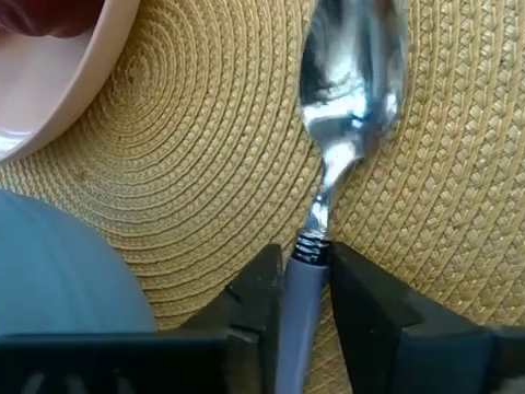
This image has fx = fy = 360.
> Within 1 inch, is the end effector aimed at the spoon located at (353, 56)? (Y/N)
N
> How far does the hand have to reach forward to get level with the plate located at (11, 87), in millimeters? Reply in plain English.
Only counting the approach direction, the plate located at (11, 87) is forward of the fingertip plane by 99 millimeters.
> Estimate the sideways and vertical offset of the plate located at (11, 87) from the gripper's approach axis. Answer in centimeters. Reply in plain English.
The in-plane displacement from the gripper axis to the plate located at (11, 87) amounts to 15.0 centimeters left and 4.5 centimeters up.
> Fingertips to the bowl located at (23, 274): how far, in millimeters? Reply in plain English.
Right now, the bowl located at (23, 274) is 75 millimeters from the gripper tips.
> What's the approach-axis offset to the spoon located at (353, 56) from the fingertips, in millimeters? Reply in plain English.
Moving straight along its axis, the tool tip reaches the level of the spoon located at (353, 56) after 8 millimeters.
